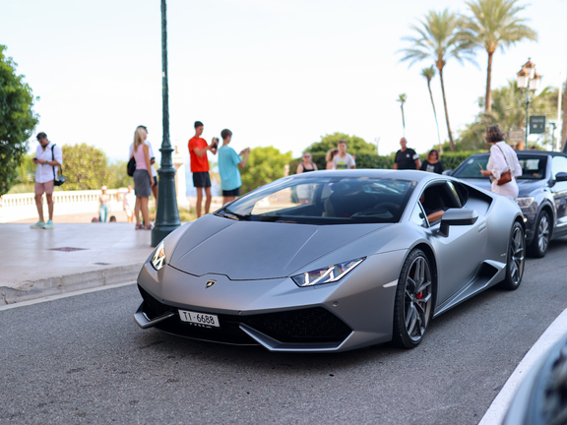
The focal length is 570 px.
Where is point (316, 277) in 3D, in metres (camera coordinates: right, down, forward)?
(0.19, 0.39, 3.35)

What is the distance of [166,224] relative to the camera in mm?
8429

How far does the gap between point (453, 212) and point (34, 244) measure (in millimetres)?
6705

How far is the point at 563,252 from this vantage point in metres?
8.43

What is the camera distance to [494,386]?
3.23 meters

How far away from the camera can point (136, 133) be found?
10.4 meters

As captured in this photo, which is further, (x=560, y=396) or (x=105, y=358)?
(x=105, y=358)

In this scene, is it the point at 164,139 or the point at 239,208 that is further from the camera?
the point at 164,139

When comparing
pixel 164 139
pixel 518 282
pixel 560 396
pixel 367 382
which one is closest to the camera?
pixel 560 396

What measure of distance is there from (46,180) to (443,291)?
8645 millimetres

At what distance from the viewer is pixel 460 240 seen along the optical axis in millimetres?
4550

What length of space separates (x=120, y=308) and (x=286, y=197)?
4298 millimetres

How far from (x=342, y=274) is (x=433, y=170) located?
350 inches

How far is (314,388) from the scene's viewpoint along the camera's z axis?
319 centimetres

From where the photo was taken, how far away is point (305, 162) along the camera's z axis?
1364cm

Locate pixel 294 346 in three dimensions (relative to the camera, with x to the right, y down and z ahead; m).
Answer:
(0.07, 0.78, 3.30)

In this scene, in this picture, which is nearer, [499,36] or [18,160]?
[18,160]

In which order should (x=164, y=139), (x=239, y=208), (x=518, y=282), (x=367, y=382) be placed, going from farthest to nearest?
1. (x=164, y=139)
2. (x=518, y=282)
3. (x=239, y=208)
4. (x=367, y=382)

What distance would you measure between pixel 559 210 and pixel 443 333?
5154mm

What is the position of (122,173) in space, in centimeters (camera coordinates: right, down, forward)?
(-2035, -492, 7171)

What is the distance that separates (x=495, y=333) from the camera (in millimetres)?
4290

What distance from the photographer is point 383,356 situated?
371cm

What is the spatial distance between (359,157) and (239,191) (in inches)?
1164
